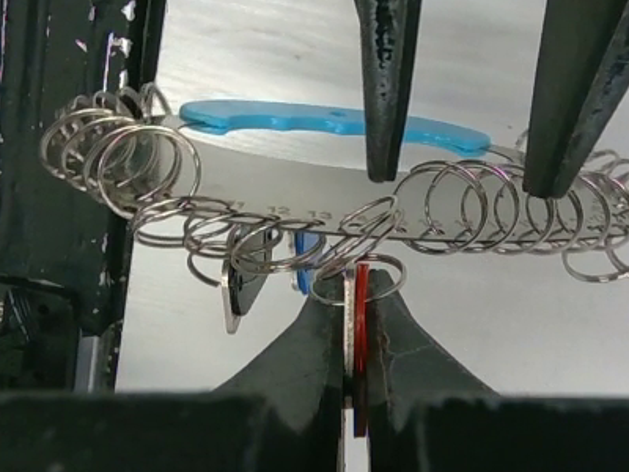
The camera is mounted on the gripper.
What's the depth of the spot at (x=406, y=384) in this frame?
8.1 centimetres.
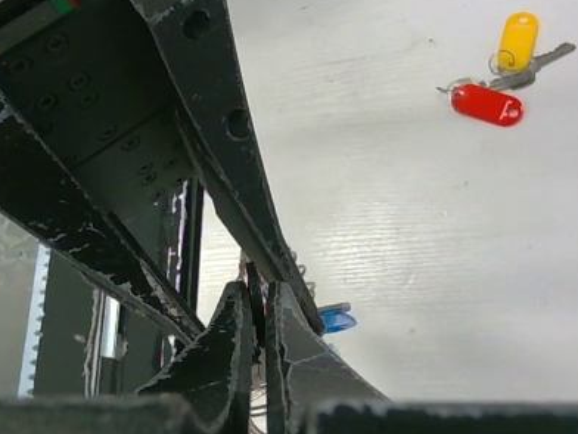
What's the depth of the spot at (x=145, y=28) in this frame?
14.7 centimetres.
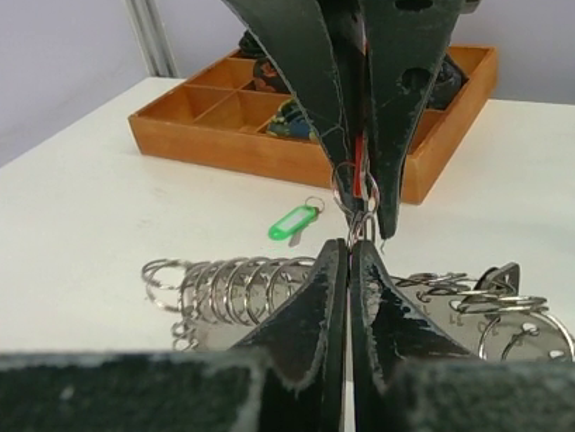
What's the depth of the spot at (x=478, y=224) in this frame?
44.3 centimetres.
